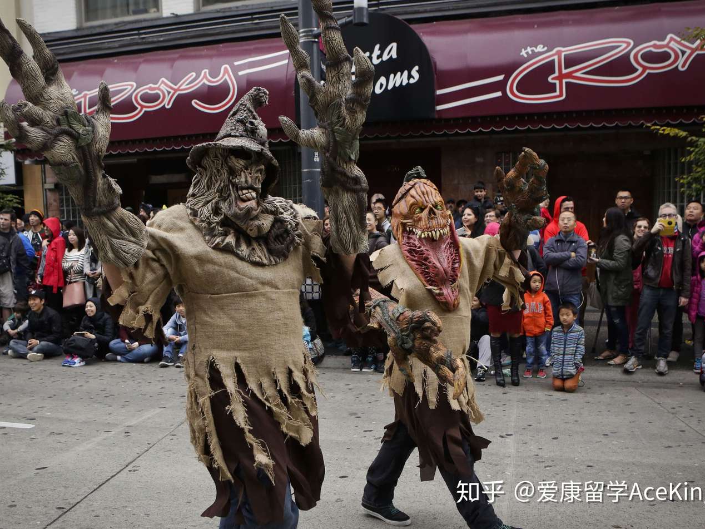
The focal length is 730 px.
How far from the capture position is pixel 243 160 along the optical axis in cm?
291

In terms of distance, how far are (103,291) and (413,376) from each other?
170 cm

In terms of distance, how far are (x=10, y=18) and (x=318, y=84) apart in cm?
1409

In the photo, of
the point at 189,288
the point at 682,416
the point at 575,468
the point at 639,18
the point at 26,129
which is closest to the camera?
the point at 26,129

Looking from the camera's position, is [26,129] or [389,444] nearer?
[26,129]

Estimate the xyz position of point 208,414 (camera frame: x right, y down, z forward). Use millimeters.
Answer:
(-573, 596, 2883)

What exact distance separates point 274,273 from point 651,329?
7.95 meters

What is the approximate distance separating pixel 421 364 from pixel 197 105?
8752mm

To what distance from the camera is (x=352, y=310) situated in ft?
10.8

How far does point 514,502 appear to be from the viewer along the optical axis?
4490 millimetres

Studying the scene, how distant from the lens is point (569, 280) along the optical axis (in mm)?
8153

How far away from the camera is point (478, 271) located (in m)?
4.17

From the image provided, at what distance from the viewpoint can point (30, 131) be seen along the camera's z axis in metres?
2.18

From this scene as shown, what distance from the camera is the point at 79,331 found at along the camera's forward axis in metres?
9.52

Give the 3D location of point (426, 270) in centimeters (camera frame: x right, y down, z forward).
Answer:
(40, 3, 400)

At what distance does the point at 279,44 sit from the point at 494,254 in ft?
28.1

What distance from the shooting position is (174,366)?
893 cm

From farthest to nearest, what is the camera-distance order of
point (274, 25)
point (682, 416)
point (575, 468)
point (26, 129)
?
point (274, 25), point (682, 416), point (575, 468), point (26, 129)

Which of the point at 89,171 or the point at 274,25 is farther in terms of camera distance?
the point at 274,25

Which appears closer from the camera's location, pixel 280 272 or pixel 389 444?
pixel 280 272

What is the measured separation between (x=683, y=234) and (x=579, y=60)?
3329 millimetres

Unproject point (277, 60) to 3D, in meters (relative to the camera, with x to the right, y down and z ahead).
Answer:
(-1.17, -3.18, 11.38)

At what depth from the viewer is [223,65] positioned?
1167 cm
